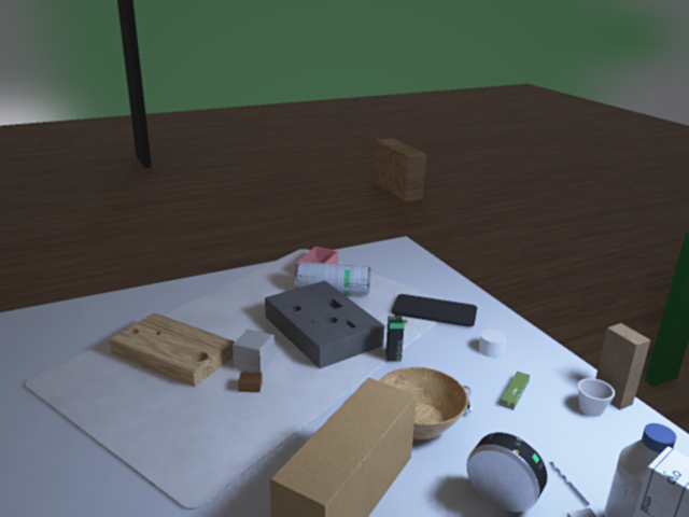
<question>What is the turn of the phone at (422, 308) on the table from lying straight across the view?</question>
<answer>15 degrees</answer>
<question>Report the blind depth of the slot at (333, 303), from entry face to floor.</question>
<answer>1.2 cm</answer>
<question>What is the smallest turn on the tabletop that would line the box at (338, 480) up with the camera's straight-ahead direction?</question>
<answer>30 degrees</answer>
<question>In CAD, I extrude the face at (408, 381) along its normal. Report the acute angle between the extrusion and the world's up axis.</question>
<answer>62 degrees</answer>
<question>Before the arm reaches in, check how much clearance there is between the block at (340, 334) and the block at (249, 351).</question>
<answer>4.5 cm</answer>
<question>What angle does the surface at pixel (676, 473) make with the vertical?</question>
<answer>90 degrees</answer>
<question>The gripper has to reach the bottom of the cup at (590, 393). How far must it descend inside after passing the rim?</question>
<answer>3.2 cm</answer>
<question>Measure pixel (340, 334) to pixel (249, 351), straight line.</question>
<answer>14.1 cm</answer>
